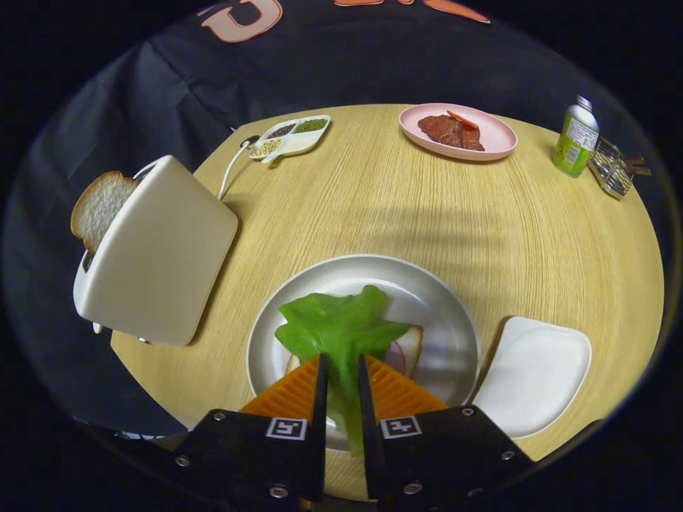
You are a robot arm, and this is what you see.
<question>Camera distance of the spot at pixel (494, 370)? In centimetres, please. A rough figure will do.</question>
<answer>15 centimetres</answer>
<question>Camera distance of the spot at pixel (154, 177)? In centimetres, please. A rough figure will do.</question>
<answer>17 centimetres</answer>
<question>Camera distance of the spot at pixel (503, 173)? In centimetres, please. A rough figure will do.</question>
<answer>26 centimetres</answer>
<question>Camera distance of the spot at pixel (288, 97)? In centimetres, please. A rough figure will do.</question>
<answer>61 centimetres</answer>
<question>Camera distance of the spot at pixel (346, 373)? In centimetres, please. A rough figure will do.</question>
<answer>13 centimetres</answer>
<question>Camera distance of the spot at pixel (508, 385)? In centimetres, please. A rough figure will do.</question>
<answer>14 centimetres</answer>
